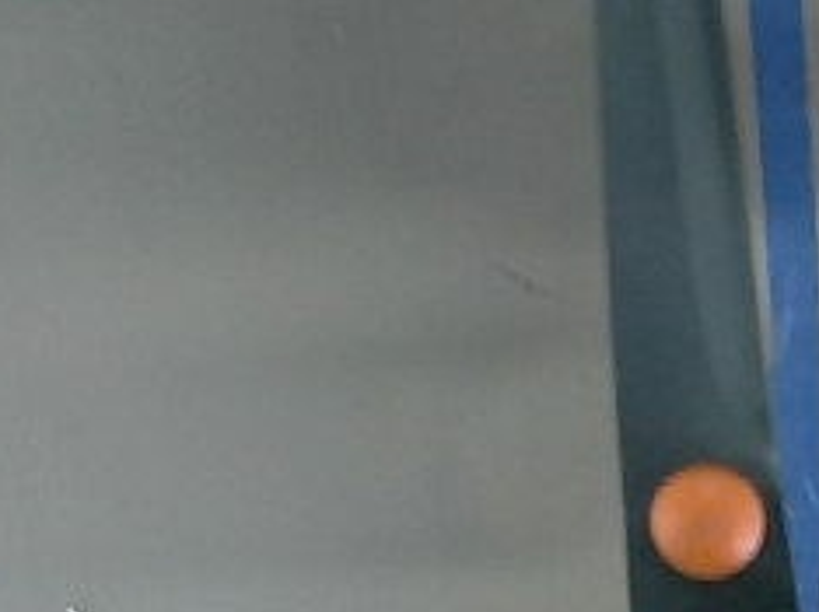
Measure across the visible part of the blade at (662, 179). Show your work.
Real size ~ 1.3 cm
Opposite edges: (607, 187), (739, 170)
Size in the image = sqrt((739 - 607)**2 + (187 - 170)**2) = 133 px
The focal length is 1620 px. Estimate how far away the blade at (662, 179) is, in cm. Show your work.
Distance from the camera = focal length * real size / size in the image = 1620 * 1.3 / 133 = 15.8 cm
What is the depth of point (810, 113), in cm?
30.6
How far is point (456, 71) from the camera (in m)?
0.31
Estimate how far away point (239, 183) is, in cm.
32.5
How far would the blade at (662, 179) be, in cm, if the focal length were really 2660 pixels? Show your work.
Distance from the camera = focal length * real size / size in the image = 2660 * 1.3 / 133 = 26.0 cm
